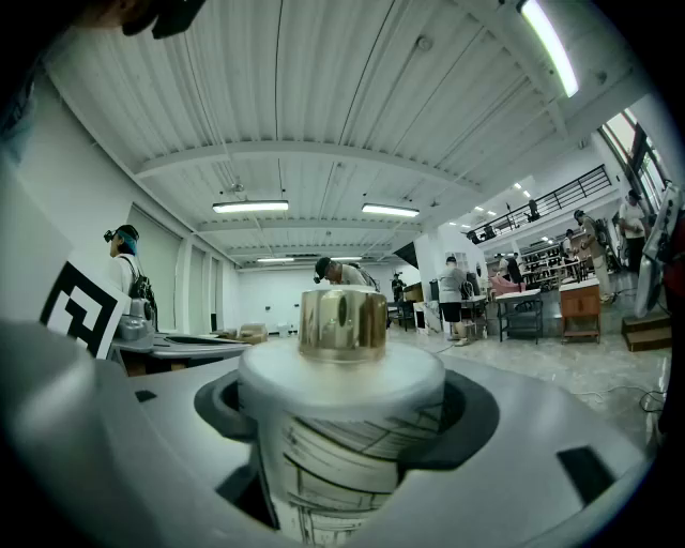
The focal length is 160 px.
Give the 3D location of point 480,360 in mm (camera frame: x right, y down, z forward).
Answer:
(1898, 1210, 1625)

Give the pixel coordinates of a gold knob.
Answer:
[344,319]

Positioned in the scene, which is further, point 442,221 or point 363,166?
point 442,221

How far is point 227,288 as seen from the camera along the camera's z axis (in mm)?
4412

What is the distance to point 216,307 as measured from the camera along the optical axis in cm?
398.3

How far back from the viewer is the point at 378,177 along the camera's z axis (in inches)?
88.74

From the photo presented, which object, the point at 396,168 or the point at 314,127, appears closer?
the point at 314,127

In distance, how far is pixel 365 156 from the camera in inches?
66.53

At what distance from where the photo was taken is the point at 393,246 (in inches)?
203.34

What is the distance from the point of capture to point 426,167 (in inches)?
77.17

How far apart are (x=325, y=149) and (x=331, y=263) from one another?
4.288ft

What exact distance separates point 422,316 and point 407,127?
366.5 cm

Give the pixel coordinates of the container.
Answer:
(340, 434)

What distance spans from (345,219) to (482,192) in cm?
292.3

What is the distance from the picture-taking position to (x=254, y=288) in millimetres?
4920

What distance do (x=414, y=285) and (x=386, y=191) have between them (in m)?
2.937

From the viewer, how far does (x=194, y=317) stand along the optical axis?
2846mm

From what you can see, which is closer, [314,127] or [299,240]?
[314,127]

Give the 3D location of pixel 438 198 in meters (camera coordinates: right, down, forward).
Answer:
(2.002, -1.493, 2.852)
